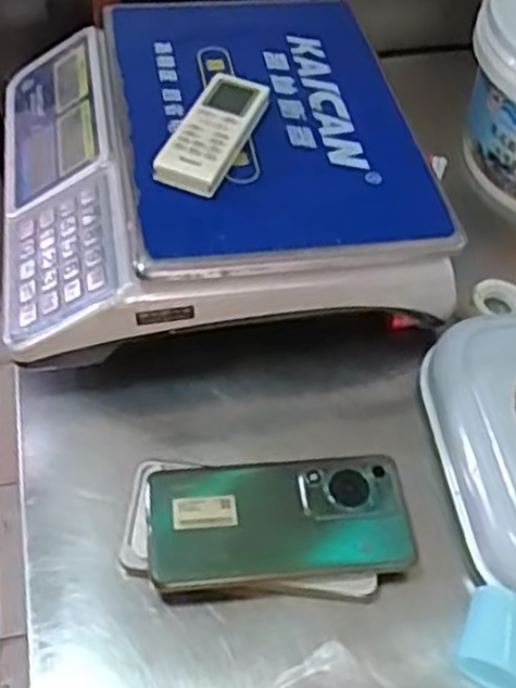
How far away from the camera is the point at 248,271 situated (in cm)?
54.9

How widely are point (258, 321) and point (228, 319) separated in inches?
0.95

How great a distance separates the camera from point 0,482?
1.370 meters

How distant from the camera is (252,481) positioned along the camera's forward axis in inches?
21.82

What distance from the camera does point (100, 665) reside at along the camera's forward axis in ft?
1.681

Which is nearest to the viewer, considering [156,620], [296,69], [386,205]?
[156,620]

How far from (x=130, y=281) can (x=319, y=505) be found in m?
0.192

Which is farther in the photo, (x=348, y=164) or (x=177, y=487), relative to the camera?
(x=348, y=164)

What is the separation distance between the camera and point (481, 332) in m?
0.603

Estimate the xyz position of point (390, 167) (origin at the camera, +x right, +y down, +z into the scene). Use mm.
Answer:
(98, -131, 605)

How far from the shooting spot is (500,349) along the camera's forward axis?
1.943 ft

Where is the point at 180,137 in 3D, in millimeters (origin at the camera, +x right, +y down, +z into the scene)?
(-55, -147, 571)

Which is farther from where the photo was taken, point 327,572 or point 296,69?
point 296,69

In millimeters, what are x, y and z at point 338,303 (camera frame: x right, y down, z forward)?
(57, -30, 591)

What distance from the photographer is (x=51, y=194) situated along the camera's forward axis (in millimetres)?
627

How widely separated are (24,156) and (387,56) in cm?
42.5

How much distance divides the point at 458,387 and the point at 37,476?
301 mm

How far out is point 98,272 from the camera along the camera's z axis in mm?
566

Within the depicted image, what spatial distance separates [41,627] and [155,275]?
22.7 cm

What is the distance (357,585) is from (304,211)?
9.79 inches

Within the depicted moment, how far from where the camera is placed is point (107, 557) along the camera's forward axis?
54.7 centimetres

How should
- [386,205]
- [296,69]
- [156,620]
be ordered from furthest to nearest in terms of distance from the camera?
[296,69] > [386,205] > [156,620]
